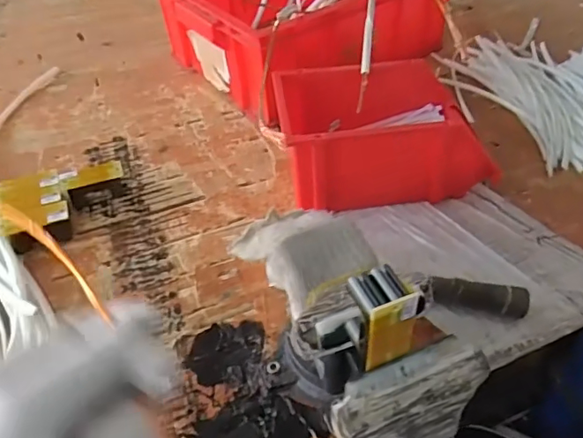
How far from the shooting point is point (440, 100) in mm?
708

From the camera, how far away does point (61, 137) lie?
0.782 metres

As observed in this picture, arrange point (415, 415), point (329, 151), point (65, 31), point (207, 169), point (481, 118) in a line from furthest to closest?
point (65, 31)
point (481, 118)
point (207, 169)
point (329, 151)
point (415, 415)

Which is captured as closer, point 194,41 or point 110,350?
point 110,350

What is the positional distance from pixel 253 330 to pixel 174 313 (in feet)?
0.274

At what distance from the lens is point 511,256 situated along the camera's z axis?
578 mm

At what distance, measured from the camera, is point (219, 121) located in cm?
80.0

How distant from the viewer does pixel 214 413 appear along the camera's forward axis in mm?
458

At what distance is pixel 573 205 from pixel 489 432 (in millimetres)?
802

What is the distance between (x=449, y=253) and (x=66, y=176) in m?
0.464

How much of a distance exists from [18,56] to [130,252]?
1.983ft

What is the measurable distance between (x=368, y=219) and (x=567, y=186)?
278 millimetres

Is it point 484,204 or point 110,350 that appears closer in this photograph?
point 110,350

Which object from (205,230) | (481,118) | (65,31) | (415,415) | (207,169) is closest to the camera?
(415,415)

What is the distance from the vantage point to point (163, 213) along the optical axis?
649mm

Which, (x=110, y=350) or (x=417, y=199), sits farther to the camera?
(x=417, y=199)

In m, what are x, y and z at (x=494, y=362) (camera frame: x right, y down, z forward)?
(0.190, 0.134, 0.482)

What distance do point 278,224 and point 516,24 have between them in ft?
2.603

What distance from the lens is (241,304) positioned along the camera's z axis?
54.0 centimetres

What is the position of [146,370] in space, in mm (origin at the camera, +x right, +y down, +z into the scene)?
(-68, 71, 254)

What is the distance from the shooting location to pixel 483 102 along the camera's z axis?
818 millimetres

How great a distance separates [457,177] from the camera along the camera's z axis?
614 millimetres

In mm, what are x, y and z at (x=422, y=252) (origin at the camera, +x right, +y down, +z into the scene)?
(148, 38, 584)
